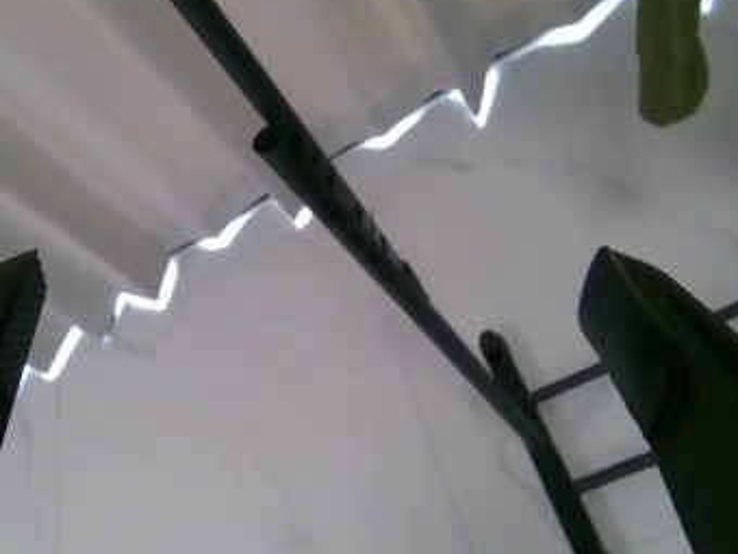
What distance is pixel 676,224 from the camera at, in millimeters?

~1159 millimeters

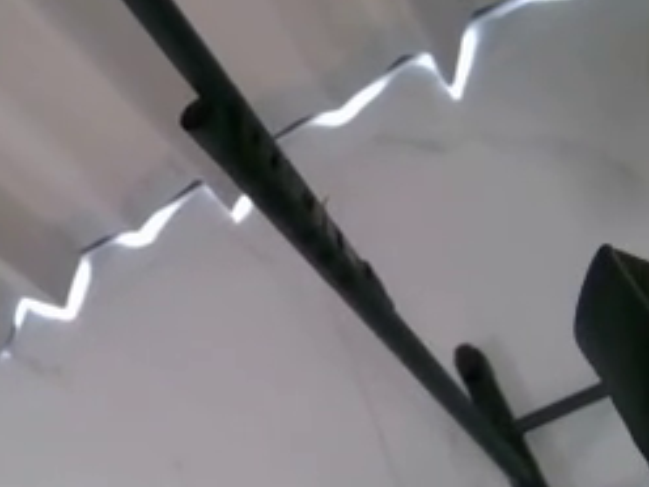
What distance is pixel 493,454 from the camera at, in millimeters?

~900 millimeters

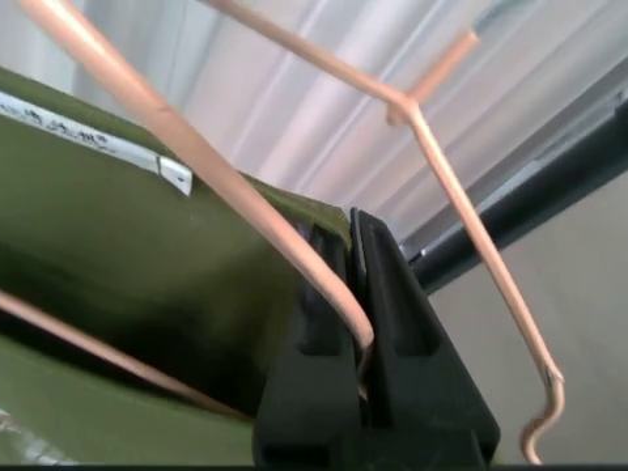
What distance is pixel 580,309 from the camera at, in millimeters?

~1109 millimeters

